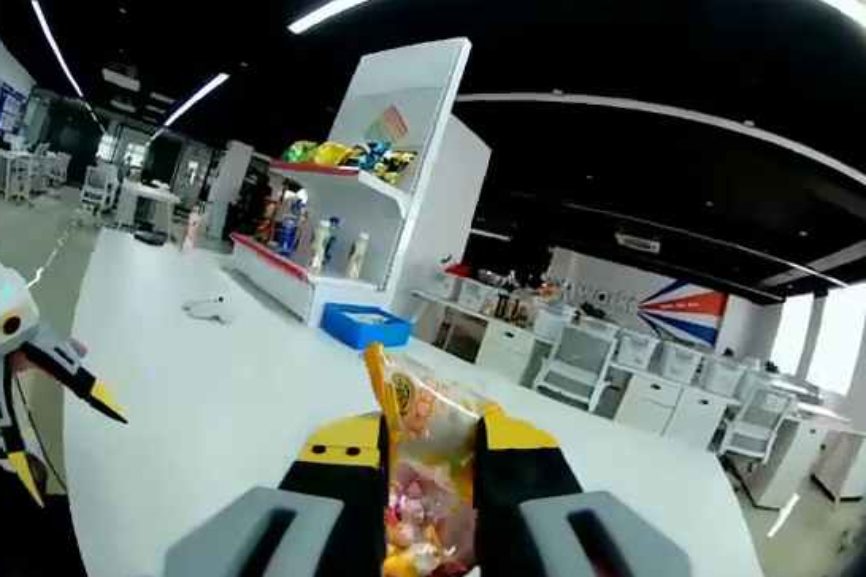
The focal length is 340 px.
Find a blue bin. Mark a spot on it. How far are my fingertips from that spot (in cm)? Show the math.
Where the fingertips would meet: at (452, 389), depth ≈ 12.8 cm
Blue bin: at (348, 330), depth ≈ 99.2 cm
Ahead = object depth - fingertip depth = 99.2 - 12.8 = 86.4 cm
Right of the fingertips ≈ -24.6 cm
Down from the fingertips ≈ 18.2 cm
Total distance = sqrt(ahead^2 + right^2 + down^2) = sqrt(86.4^2 + (-24.6)^2 + 18.2^2) = 91.7 cm
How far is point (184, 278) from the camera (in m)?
0.99
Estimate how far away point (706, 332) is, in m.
5.46
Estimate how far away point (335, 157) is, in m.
1.28
